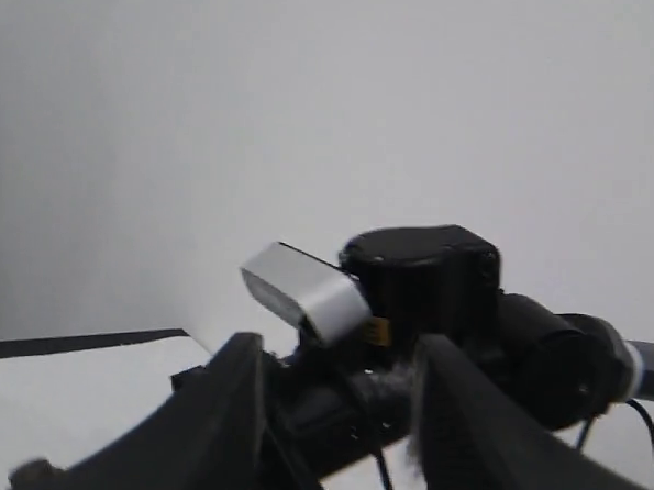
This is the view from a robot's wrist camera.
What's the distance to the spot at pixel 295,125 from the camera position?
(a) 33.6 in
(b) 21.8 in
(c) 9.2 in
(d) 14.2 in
(a)

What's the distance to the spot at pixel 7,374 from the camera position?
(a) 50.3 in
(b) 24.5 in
(b)

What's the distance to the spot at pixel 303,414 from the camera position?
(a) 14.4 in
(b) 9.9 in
(b)

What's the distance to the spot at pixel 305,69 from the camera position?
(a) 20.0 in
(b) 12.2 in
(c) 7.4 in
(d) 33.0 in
(d)

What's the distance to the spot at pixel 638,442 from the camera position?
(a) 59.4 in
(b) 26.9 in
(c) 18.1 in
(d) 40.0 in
(b)

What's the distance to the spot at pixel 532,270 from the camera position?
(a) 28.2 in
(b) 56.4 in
(a)

